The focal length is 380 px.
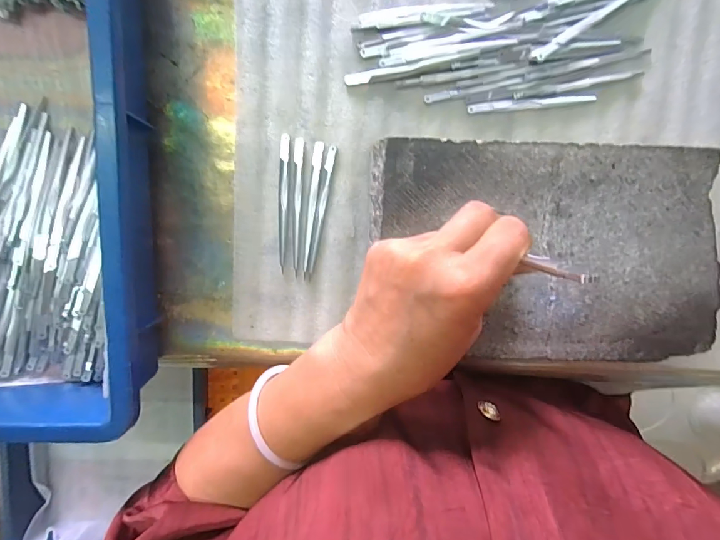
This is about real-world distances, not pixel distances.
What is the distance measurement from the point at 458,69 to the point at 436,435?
26.3cm

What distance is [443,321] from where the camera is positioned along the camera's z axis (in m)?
0.172

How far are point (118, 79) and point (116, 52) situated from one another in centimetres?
1.6

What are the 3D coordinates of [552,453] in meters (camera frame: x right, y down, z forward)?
(0.102, 0.097, 0.201)

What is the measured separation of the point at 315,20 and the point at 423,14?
0.082 metres

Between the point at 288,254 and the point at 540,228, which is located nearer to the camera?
the point at 540,228

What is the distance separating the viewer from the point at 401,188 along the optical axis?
255 millimetres

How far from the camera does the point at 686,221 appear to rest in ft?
0.865

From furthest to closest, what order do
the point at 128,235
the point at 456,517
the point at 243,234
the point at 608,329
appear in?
the point at 243,234, the point at 608,329, the point at 128,235, the point at 456,517

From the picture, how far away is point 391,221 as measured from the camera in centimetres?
25.8

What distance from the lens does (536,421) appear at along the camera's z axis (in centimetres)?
22.1

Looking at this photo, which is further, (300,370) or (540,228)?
(540,228)

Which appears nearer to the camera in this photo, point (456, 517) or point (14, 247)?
point (456, 517)

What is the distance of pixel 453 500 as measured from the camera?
0.181 metres

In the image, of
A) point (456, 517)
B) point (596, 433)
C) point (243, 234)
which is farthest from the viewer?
point (243, 234)

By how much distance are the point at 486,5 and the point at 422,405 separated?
0.983 feet

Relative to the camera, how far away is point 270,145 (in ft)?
1.000

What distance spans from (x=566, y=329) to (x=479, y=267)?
0.143 m

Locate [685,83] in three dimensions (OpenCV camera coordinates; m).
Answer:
(0.264, -0.151, 0.309)

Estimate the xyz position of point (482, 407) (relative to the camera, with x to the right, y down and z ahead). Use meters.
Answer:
(0.073, 0.082, 0.226)

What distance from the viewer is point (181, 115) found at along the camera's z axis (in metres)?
0.302

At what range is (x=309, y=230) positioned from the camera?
0.312 meters

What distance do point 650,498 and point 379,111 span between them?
0.289m
